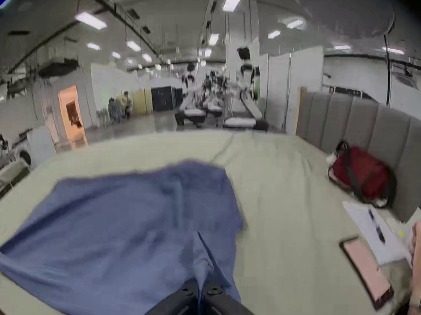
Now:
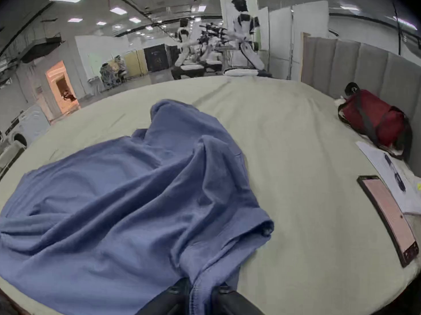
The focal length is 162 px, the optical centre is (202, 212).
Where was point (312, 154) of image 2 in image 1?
[301, 225]
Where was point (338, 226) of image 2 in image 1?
[318, 288]
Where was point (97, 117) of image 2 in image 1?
[109, 163]
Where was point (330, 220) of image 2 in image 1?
[312, 284]
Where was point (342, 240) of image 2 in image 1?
[320, 299]
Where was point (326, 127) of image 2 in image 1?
[316, 192]
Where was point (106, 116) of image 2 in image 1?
[118, 165]
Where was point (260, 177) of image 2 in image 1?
[259, 251]
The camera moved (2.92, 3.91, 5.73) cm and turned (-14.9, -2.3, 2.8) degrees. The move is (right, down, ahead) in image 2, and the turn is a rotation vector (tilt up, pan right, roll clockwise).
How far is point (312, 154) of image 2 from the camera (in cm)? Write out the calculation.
In image 1: (301, 225)
Lens distortion: too large to triangulate
Depth by eye ~ 21.9 cm
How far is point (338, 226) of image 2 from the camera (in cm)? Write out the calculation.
In image 1: (318, 288)
Lens distortion: too large to triangulate
Depth by eye ~ 14.5 cm
